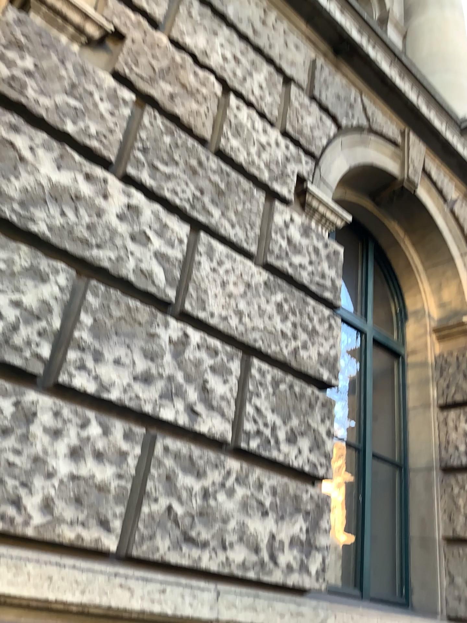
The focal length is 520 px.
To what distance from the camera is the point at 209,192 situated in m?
2.70

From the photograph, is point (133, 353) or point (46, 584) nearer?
point (46, 584)

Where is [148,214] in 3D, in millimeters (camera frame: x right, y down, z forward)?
(-386, -416, 2367)

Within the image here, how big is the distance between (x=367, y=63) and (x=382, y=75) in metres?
0.19

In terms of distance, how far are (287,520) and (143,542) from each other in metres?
0.76

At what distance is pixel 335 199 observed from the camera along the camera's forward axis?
4.23 m

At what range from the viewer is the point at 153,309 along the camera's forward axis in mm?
2252

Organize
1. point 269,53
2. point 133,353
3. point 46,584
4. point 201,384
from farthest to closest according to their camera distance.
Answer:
point 269,53 → point 201,384 → point 133,353 → point 46,584

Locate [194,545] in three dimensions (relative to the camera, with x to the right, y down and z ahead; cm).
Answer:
(-15, 95, 205)

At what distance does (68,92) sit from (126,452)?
1.55 m

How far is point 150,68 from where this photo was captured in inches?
106

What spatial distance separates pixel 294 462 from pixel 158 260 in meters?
1.17

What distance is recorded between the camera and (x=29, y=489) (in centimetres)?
168

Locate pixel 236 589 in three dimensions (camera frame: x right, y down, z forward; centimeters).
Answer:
(1, 115, 209)

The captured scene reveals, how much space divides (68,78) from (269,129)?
4.49 feet

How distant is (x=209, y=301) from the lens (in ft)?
8.11

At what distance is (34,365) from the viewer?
184 centimetres

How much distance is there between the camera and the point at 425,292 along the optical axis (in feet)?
15.5

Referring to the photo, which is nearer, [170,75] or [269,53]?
[170,75]

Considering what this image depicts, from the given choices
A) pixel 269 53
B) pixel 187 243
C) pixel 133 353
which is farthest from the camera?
pixel 269 53

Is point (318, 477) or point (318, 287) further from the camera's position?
point (318, 287)

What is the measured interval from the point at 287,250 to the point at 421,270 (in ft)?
7.48

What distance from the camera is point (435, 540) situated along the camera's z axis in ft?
12.4
